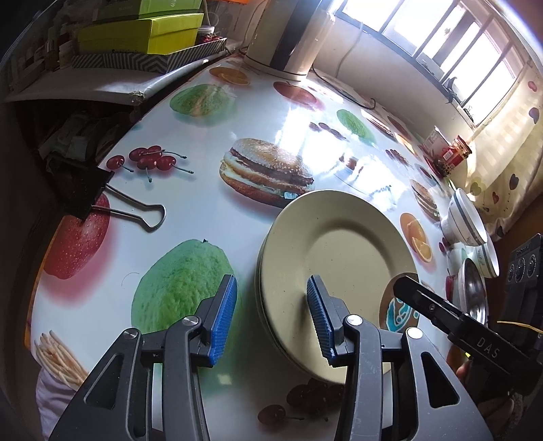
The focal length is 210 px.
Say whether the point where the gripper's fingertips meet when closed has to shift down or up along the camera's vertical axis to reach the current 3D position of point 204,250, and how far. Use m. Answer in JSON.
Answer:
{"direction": "up", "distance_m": 0.019}

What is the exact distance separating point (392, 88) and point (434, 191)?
0.41 meters

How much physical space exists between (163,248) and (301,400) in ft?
0.48

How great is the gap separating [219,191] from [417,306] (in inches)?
7.21

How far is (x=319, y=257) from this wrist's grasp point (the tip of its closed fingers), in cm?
3.8

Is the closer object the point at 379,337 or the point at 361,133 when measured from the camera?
the point at 379,337

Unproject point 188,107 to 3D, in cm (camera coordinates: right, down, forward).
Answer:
(-9.6, -14.3, 20.4)

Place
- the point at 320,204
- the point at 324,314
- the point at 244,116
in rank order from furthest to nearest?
1. the point at 244,116
2. the point at 320,204
3. the point at 324,314

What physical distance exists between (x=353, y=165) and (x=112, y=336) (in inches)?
12.00

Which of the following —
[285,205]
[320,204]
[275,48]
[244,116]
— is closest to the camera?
[320,204]

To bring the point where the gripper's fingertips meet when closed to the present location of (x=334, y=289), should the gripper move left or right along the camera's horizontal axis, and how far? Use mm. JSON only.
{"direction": "right", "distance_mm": 45}

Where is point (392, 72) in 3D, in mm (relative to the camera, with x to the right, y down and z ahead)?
(393, -499, 441)

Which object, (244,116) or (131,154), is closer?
(131,154)

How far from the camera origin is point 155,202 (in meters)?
0.14

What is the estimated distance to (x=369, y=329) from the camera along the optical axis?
6.9 centimetres

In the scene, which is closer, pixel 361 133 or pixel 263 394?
pixel 263 394

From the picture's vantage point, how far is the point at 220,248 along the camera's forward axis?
14.4cm

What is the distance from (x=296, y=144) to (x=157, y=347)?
233mm

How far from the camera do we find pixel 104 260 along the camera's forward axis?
0.358 feet

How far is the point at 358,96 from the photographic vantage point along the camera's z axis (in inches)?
18.35

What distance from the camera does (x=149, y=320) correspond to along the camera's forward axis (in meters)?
0.10

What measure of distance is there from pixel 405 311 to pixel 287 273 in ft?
0.36

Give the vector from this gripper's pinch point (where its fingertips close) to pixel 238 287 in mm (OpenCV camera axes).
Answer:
(-21, 6, 5)

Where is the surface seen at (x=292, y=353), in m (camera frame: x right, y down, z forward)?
(0.012, 0.067, 0.096)

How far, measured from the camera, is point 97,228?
4.57 inches

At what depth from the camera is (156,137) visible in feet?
0.56

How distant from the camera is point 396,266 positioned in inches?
6.10
